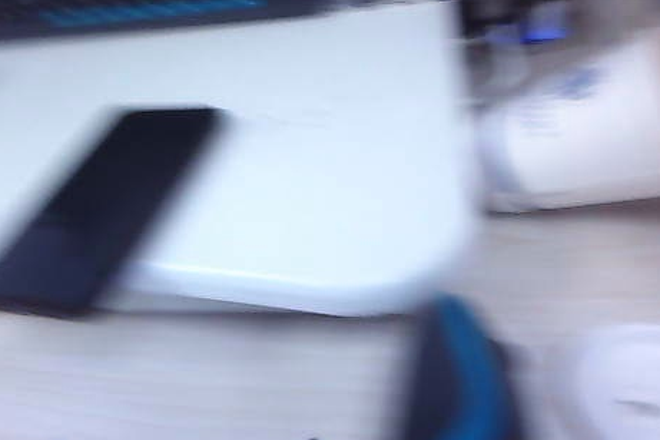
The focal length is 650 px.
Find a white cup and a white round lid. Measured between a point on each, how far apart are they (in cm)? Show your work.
White cup: pixel (606, 131), depth ≈ 28.3 cm
White round lid: pixel (632, 379), depth ≈ 25.6 cm
Gap across the image ≈ 10.0 cm
Depth gap = 28.3 - 25.6 = 2.7 cm
Distance = √(gap across the image² + depth gap²) = √(10.0² + 2.7²) = 10.4 cm
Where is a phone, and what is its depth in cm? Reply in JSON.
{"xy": [75, 245], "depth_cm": 29.5}
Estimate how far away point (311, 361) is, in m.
0.297
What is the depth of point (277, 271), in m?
0.268
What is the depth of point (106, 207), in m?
0.317
